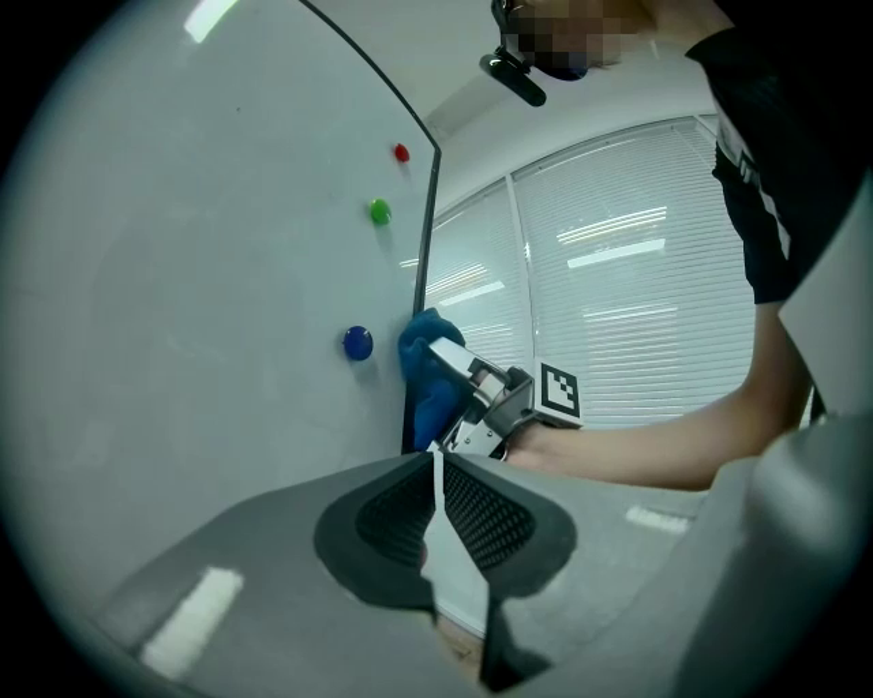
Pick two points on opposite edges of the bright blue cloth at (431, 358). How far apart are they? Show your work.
Actual span ≈ 15.3 cm
Edge pixels: (431, 308), (431, 441)
Span in pixels = 441 - 308 = 133 px
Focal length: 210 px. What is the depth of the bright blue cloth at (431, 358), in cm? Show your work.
Distance from the camera = focal length × actual span / span in pixels = 210 × 15.3 / 133 = 24.2 cm
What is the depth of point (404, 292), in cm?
24.5
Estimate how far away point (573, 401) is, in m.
0.20
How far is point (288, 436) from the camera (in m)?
0.13
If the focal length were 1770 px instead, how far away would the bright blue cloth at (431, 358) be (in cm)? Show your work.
Distance from the camera = focal length × actual span / span in pixels = 1770 × 15.3 / 133 = 203.6 cm
